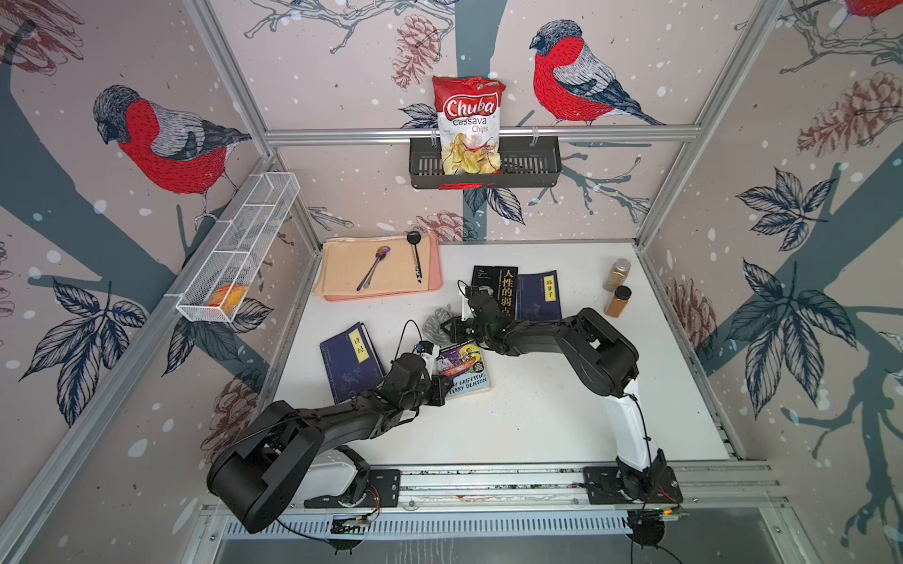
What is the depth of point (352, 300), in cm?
108.4
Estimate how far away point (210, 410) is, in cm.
77.0
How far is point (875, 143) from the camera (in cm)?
56.2
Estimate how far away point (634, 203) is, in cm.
119.7
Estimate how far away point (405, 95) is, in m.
0.899
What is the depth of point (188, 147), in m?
0.725
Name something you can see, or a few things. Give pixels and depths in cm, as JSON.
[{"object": "beige placemat", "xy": [368, 264], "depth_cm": 116.4}, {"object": "red Chuba chips bag", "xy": [468, 109], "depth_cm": 83.0}, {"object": "iridescent purple spoon", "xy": [382, 251], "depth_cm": 120.4}, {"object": "orange packet in shelf", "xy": [230, 299], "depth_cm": 67.7}, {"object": "beige spice jar", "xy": [617, 274], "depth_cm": 103.4}, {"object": "black ladle spoon", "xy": [414, 238], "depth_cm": 124.4}]
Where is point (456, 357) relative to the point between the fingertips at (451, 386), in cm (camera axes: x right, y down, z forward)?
1.3, -6.0, 4.9
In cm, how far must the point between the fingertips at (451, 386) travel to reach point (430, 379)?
10.7
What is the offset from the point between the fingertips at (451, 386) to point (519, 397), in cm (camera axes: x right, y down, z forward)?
17.6, 3.0, 0.3
